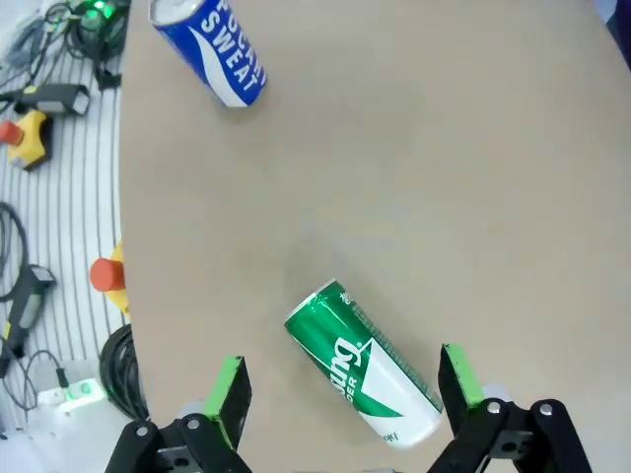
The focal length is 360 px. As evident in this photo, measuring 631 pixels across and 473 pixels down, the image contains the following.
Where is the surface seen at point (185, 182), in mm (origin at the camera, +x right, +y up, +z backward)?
(-96, 51, -267)

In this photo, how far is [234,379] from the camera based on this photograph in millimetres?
113

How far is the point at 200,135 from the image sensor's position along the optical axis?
26.6 centimetres

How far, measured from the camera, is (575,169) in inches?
8.44

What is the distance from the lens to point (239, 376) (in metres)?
0.119

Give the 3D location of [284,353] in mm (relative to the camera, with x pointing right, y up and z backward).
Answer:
(-17, -75, -248)

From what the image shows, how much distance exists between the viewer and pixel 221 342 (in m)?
0.257

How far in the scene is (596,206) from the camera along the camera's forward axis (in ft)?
0.682

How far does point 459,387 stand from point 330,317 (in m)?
0.103

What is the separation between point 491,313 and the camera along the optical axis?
223 mm

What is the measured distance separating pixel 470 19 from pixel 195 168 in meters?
0.260

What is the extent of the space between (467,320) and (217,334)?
0.591 ft

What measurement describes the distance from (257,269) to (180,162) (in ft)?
0.352

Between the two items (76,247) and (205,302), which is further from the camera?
(76,247)

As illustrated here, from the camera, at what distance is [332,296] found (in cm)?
19.8

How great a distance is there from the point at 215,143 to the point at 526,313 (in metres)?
0.262

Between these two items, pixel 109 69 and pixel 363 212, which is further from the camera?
pixel 109 69

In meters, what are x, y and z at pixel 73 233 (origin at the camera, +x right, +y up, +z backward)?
(-0.334, 0.022, -0.436)

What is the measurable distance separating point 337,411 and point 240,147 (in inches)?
8.13

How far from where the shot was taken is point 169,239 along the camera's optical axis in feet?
0.878

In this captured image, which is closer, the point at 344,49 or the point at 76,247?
the point at 344,49
